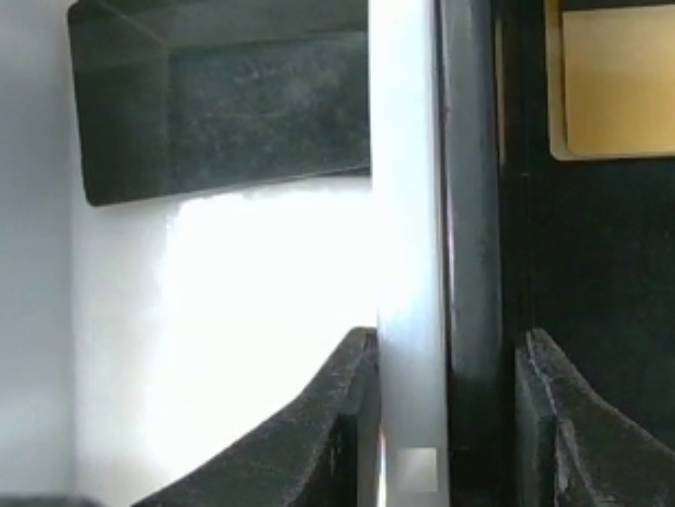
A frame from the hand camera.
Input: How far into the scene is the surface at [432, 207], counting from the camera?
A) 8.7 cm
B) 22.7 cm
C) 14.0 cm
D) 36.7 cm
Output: C)
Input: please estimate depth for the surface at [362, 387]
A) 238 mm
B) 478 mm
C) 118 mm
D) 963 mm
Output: C)
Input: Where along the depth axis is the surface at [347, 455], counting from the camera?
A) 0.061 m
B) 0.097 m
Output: B)
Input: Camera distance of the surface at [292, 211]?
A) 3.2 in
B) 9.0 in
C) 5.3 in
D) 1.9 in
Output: B)
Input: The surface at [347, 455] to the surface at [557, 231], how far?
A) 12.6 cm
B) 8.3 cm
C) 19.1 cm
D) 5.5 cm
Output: A)
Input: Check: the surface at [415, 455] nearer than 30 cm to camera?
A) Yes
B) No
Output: A)
